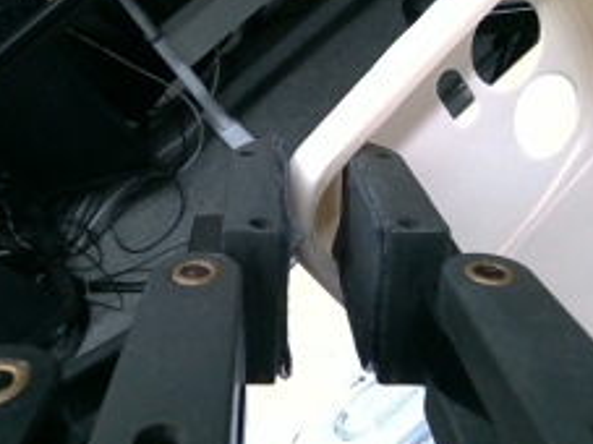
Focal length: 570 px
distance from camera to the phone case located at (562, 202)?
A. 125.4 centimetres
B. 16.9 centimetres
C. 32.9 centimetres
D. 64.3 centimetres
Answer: B
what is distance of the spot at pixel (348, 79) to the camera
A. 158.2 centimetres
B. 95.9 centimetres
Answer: A
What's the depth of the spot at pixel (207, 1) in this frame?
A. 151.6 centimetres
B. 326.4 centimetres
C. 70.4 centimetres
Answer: A
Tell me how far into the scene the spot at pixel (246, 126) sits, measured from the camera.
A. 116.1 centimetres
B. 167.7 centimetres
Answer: B
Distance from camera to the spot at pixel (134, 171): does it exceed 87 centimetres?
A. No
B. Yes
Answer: B
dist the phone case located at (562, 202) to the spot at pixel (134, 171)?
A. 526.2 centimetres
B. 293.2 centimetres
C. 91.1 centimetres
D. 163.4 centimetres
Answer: D
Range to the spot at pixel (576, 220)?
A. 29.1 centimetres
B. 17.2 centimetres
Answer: B
